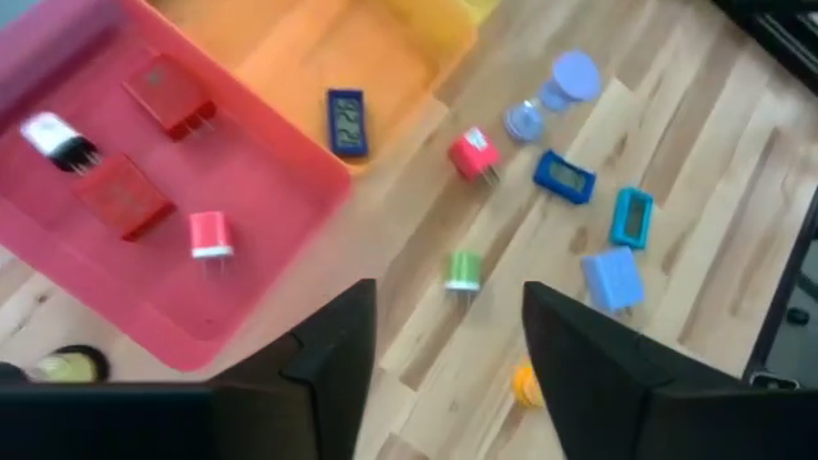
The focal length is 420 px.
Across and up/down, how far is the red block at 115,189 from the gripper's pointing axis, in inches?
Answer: left 9.4, down 0.8
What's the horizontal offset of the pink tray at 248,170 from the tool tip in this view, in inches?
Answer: left 6.2
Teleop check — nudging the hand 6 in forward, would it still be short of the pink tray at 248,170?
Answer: yes
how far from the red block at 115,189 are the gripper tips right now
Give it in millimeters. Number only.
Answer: 320
